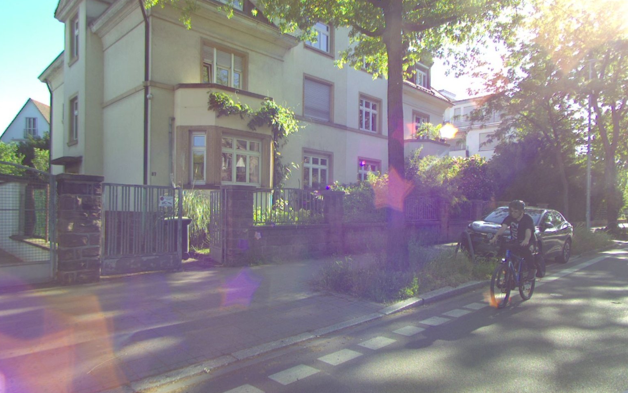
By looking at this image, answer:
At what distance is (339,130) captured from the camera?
19702 mm

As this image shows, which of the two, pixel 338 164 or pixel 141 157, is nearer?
pixel 141 157

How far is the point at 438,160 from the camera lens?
21710mm

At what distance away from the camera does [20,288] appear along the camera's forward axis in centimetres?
620

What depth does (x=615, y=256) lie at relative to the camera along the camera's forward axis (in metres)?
14.1

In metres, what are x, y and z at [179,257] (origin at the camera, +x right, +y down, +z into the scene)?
(-2.81, 1.22, 8.31)

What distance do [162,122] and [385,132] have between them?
504 inches

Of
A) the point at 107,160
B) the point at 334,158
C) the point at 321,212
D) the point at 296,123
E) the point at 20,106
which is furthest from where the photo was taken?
the point at 20,106

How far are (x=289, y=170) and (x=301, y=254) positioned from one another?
265 inches

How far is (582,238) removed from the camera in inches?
620

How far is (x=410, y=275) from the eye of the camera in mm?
7690

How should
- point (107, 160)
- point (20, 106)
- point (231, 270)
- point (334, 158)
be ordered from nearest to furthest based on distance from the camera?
point (231, 270) < point (107, 160) < point (334, 158) < point (20, 106)

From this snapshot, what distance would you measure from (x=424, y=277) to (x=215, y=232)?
16.2 ft

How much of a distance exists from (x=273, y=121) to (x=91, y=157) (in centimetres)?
736

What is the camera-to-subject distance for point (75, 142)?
1609 centimetres

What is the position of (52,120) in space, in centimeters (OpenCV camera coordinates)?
(-1401, -393, 2113)

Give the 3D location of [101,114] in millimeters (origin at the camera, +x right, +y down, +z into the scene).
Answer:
(-8402, -3113, 15721)

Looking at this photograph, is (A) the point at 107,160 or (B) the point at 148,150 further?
(A) the point at 107,160

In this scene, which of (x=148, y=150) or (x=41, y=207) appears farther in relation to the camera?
(x=148, y=150)

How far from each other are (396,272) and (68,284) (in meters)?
5.82

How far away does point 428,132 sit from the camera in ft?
85.7

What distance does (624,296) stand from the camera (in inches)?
299

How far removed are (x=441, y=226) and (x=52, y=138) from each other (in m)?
20.0
